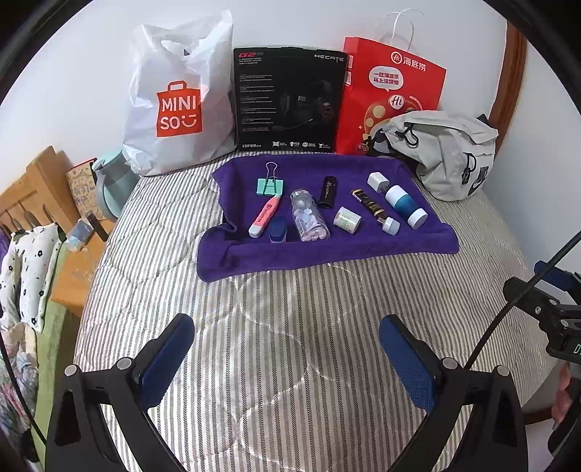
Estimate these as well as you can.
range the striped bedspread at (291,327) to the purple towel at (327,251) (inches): 4
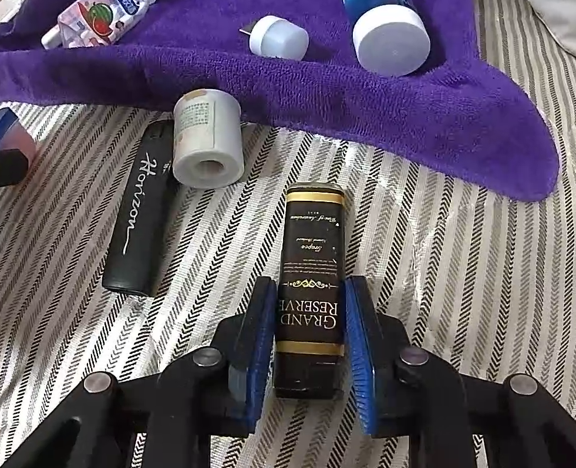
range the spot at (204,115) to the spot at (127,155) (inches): 2
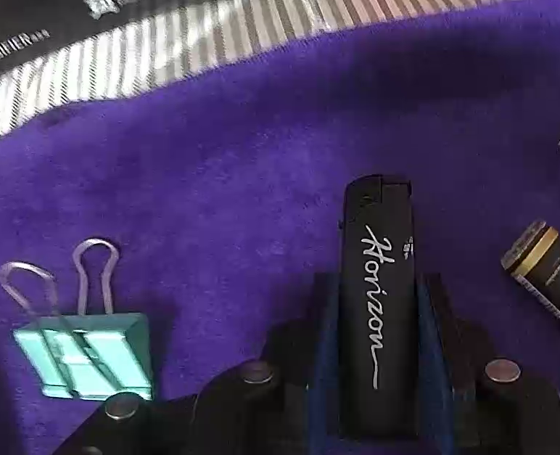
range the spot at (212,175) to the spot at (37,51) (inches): 5
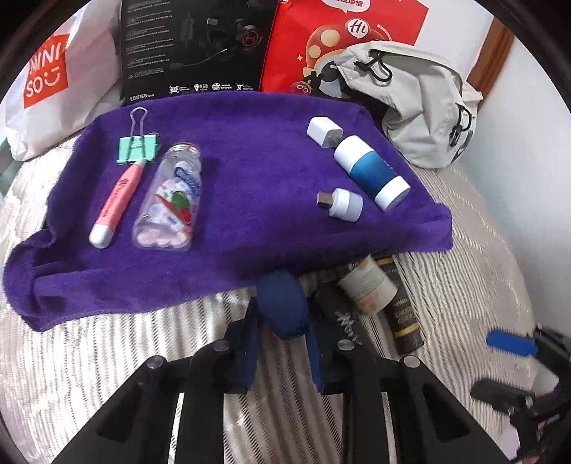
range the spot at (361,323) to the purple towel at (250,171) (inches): 6
